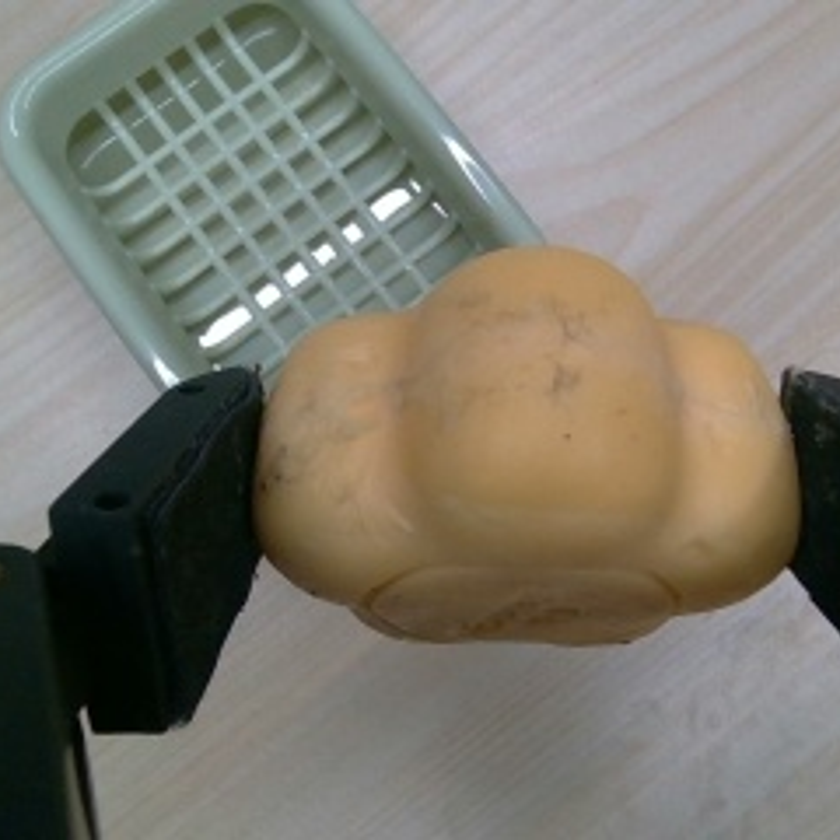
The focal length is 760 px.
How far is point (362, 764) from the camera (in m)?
0.181
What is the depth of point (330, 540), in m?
0.080
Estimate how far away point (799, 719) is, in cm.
18.1
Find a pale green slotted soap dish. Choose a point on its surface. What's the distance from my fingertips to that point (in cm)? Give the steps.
Where the fingertips would meet: pixel (540, 433), depth ≈ 11.2 cm
Pale green slotted soap dish: pixel (264, 194), depth ≈ 18.8 cm
Ahead = object depth - fingertip depth = 18.8 - 11.2 = 7.6 cm
Right of the fingertips ≈ -6.2 cm
Down from the fingertips ≈ -5.8 cm
Straight-line distance = sqrt(ahead^2 + right^2 + down^2) = sqrt(7.6^2 + (-6.2)^2 + (-5.8)^2) = 11.4 cm
